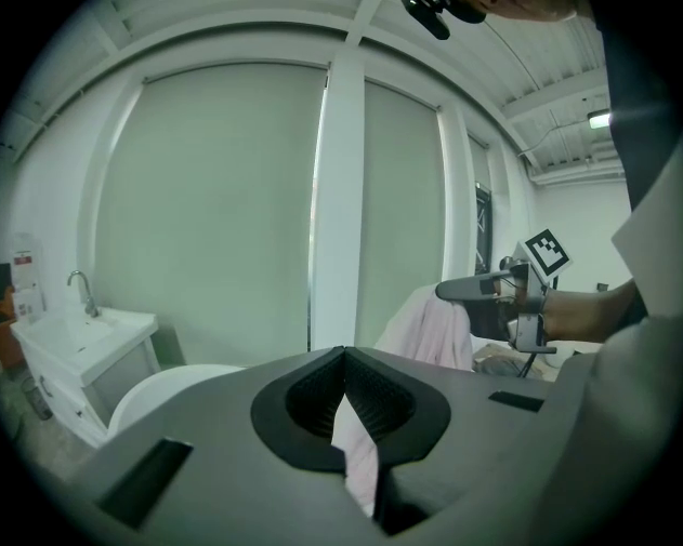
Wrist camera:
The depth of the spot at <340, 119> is 712 millimetres.
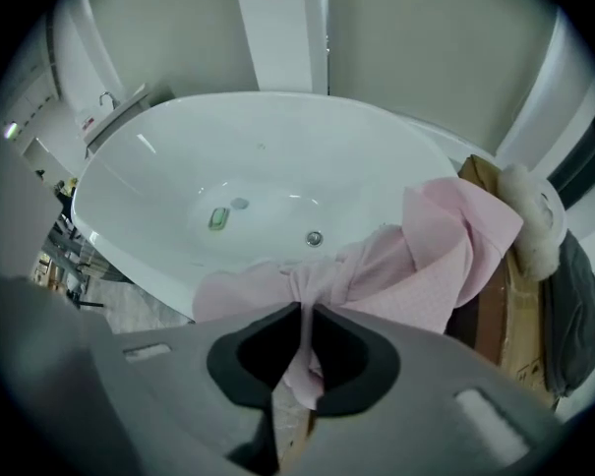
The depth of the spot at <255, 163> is 647 millimetres.
